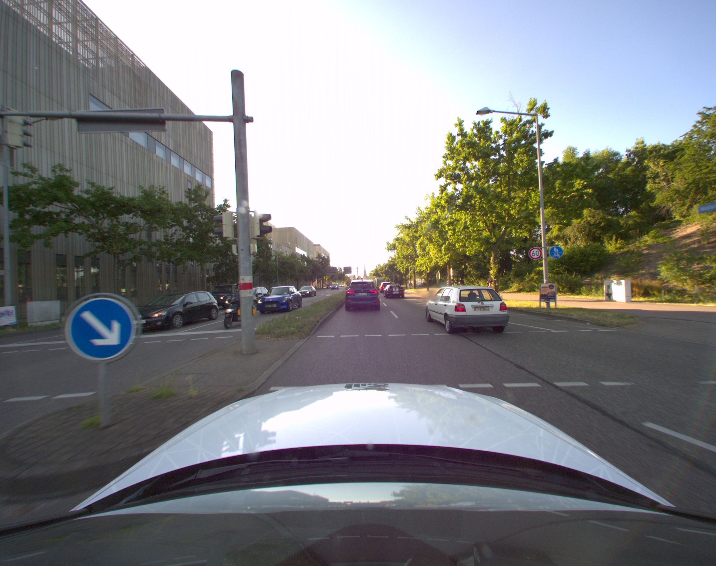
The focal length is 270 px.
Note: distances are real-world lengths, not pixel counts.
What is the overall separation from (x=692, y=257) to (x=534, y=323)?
1491 centimetres

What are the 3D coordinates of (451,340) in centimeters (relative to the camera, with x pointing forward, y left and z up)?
(702, -233, -151)

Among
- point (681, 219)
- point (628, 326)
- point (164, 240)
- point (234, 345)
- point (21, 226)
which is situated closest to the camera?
point (234, 345)

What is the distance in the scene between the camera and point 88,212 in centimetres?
1701

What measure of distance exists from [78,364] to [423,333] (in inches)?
326

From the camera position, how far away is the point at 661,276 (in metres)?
14.8

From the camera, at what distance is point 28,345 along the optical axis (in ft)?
29.8

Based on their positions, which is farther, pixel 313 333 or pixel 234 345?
pixel 313 333

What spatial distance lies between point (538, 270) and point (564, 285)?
195 inches

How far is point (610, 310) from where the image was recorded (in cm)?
1079

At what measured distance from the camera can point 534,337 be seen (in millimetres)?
7087

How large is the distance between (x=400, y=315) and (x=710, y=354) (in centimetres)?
873

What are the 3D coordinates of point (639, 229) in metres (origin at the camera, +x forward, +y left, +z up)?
(21.71, -22.43, 4.14)

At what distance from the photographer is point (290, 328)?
7.93 m

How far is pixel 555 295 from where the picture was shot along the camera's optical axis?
62.7 ft

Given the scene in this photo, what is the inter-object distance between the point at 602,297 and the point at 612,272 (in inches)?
190

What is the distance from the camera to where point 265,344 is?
680cm

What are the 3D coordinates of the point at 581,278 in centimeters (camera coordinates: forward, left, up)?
(2083, -1700, 18)

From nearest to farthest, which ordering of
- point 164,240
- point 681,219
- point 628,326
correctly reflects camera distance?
point 628,326, point 681,219, point 164,240

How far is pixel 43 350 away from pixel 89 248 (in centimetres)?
2166

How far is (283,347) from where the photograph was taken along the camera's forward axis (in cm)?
648

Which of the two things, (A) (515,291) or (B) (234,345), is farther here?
(A) (515,291)

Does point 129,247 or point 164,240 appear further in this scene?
point 164,240
